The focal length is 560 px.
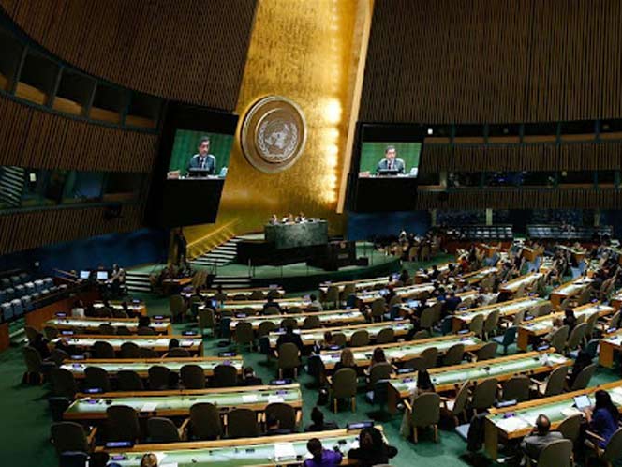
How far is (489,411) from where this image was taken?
7376 millimetres

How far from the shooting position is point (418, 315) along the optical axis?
516 inches

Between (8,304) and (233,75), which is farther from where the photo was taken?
(233,75)

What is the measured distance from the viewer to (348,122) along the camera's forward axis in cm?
2643

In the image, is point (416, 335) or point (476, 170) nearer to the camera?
point (416, 335)

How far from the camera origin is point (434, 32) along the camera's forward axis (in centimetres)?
2545

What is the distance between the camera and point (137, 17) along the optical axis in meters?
16.0

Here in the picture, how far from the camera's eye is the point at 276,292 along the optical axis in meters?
16.5

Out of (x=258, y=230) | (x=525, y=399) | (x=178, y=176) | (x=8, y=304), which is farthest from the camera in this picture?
(x=258, y=230)

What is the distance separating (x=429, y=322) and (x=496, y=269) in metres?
7.24

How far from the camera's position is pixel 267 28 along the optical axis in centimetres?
2235

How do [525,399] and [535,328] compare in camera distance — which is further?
[535,328]

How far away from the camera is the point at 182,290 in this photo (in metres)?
16.9

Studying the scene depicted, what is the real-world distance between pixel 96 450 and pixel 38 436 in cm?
307

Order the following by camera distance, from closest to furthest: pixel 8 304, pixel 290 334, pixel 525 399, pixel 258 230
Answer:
pixel 525 399 → pixel 290 334 → pixel 8 304 → pixel 258 230

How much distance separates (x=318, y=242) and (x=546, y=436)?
16356 millimetres

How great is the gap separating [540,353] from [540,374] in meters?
0.36

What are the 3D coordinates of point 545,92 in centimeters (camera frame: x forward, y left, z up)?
(2562, -1067, 641)

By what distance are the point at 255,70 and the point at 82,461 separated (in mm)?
19144

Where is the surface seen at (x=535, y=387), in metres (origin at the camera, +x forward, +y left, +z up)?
(8.73, -3.48, -2.39)

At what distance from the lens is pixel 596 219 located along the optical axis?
1130 inches

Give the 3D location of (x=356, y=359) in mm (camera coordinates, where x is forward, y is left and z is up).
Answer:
(9785, -792, -2199)

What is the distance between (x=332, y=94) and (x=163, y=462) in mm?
21949
